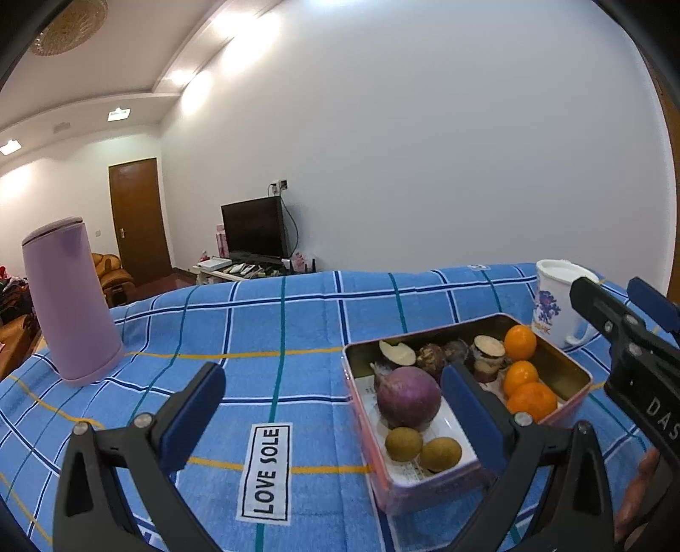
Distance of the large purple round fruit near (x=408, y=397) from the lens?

Depth: 6.6 in.

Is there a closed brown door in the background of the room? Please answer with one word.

Yes

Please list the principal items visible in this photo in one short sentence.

The photo shows a lilac cylindrical container, a box of produce, a white mug, a plaid cloth, a television and a door.

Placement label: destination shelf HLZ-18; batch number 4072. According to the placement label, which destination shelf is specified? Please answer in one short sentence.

The specified destination shelf is HLZ-18.

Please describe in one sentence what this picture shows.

The picture shows a gripper above a blue plaid cloth on which a box of fruits and vegetables, a mug and a lilac cylindrical container stand, with a white-walled room behind.

